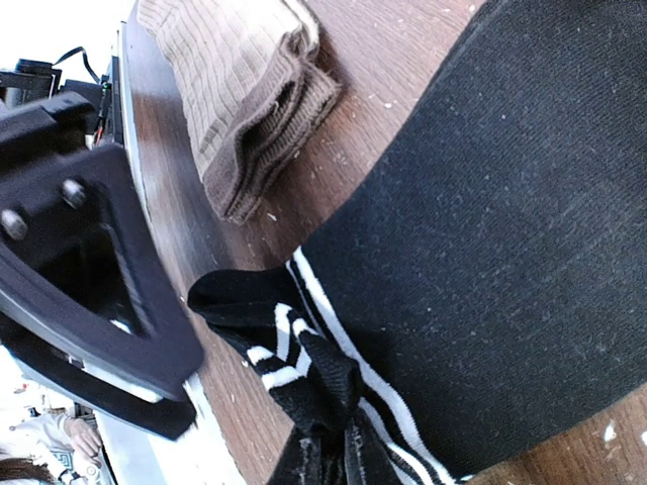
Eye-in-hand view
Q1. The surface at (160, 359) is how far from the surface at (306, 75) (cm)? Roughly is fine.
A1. ~9 centimeters

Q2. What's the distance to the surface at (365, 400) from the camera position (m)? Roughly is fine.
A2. ~0.09 meters

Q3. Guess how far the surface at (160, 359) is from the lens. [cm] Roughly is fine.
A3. ~7 centimeters

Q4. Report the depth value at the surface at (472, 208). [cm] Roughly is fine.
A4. ~7 centimeters

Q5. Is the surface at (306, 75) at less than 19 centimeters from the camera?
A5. yep

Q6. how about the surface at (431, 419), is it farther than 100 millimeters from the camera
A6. nope

